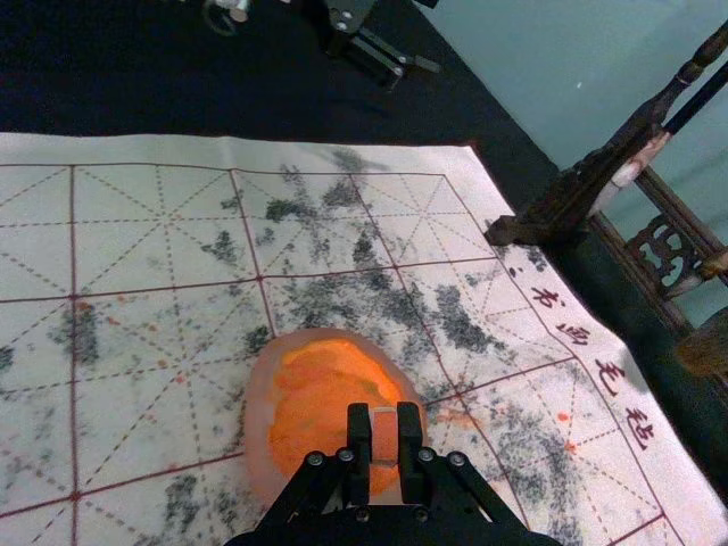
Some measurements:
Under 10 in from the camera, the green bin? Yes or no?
not visible
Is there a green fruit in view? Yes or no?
no
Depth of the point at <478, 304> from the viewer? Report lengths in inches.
12.7
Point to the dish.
<263, 415>
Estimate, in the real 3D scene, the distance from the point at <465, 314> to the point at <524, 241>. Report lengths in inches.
4.4
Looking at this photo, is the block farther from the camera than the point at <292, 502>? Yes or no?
yes
